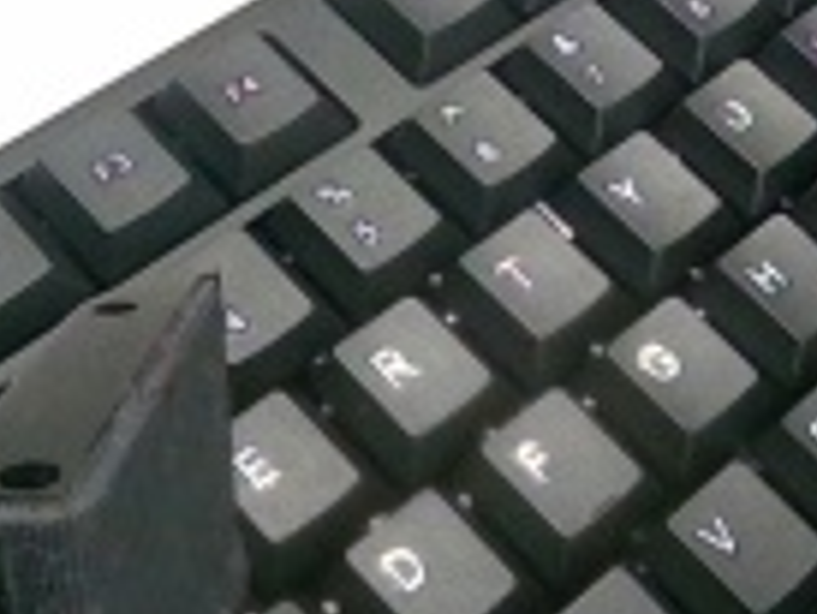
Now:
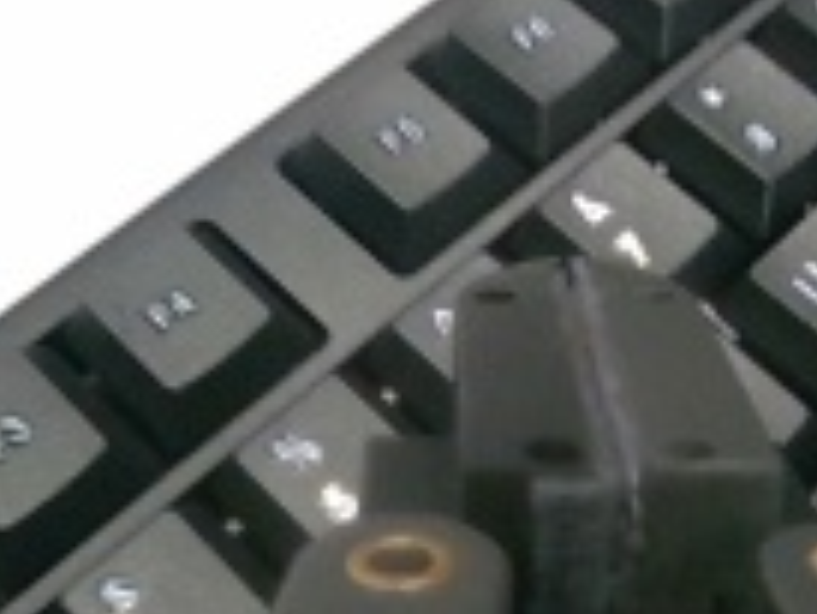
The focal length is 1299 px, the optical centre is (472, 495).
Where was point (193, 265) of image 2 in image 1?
[261, 59]
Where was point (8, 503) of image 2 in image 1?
[114, 214]
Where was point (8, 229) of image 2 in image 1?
[91, 45]
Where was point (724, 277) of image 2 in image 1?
[664, 107]
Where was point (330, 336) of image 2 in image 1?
[361, 124]
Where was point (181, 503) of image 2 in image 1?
[250, 228]
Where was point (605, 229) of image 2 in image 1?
[575, 61]
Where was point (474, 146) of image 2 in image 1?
out of view
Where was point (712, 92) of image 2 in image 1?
out of view
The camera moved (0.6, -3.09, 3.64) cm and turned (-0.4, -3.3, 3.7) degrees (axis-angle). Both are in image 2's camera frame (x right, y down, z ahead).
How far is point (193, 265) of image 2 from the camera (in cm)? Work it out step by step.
In image 1: (261, 59)
Lens distortion: small
Without the rotation = (261, 59) rotated by (0.4, 3.3, -3.7) degrees = (309, 65)
Disparity in y = 65 - 265 = -200 px
Pixels from centre = 65 - 495 = -430 px
Depth = (focal length × move down - pixels from centre × move ahead) / disparity = (1299 × (-3.09) - (-430) × 3.64) / (-200) = (-4013.91 - (-1565.2)) / (-200) = -2448.71 / (-200) = 12.2 cm
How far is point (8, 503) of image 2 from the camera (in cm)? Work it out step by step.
In image 1: (114, 214)
Lens distortion: small
Without the rotation = (114, 214) rotated by (0.4, 3.3, -3.7) degrees = (175, 230)
Disparity in y = 230 - 503 = -273 px
Pixels from centre = 230 - 495 = -265 px
Depth = (focal length × move down - pixels from centre × move ahead) / disparity = (1299 × (-3.09) - (-265) × 3.64) / (-273) = (-4013.91 - (-964.6)) / (-273) = -3049.31 / (-273) = 11.2 cm
